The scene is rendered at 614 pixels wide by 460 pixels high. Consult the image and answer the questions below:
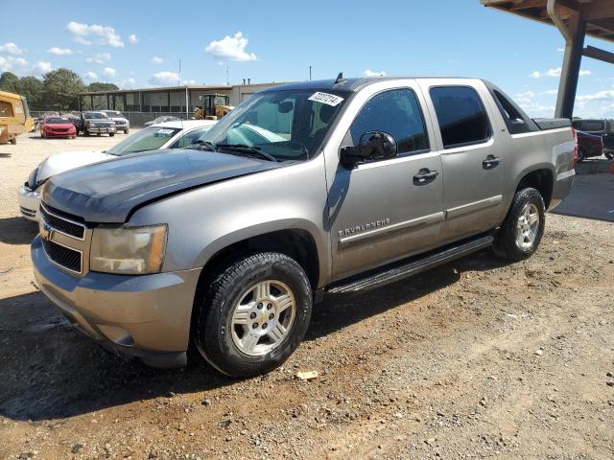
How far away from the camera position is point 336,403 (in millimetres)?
2869

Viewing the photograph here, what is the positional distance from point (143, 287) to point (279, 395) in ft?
3.45

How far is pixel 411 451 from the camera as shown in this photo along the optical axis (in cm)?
247

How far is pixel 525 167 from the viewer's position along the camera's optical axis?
4.91 metres

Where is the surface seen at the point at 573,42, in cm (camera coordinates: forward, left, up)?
(1728, -937, 660)

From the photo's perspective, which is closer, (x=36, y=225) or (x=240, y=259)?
(x=240, y=259)

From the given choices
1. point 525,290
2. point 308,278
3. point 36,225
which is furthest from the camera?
point 36,225

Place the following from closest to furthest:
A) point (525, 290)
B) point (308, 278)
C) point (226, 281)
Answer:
1. point (226, 281)
2. point (308, 278)
3. point (525, 290)

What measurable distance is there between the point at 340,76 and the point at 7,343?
321cm

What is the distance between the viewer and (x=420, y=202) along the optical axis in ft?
12.6

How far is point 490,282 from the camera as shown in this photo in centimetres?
489

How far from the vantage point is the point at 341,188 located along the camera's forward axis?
10.9ft

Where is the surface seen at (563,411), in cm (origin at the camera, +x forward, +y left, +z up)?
(280, -146, -104)

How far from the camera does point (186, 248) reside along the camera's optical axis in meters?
2.65

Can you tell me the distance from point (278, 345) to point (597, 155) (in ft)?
62.1

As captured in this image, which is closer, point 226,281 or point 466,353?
point 226,281

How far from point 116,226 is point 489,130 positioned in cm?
348

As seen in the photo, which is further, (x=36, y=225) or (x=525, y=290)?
(x=36, y=225)

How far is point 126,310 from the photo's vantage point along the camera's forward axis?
2.59 metres

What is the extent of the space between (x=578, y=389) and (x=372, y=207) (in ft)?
5.67

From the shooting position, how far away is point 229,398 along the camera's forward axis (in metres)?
2.93

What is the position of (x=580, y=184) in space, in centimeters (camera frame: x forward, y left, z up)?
(1265, -705, 117)

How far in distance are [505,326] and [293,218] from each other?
6.73ft
